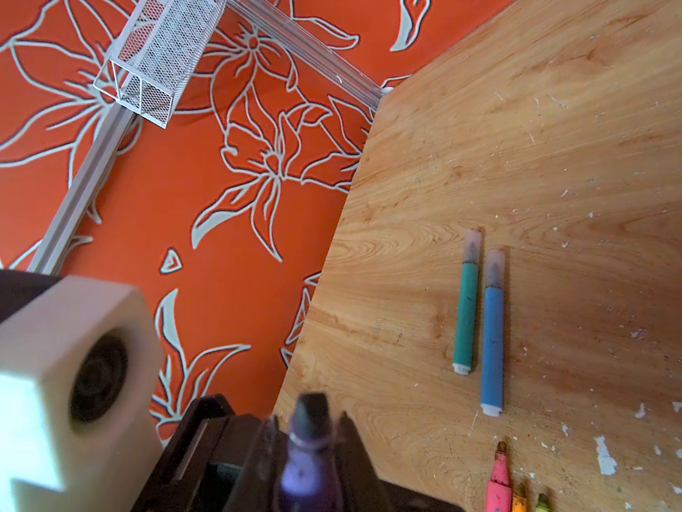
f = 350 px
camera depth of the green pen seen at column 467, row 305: 35 centimetres
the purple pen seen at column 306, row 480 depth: 7 centimetres
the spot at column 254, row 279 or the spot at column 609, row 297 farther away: The spot at column 254, row 279
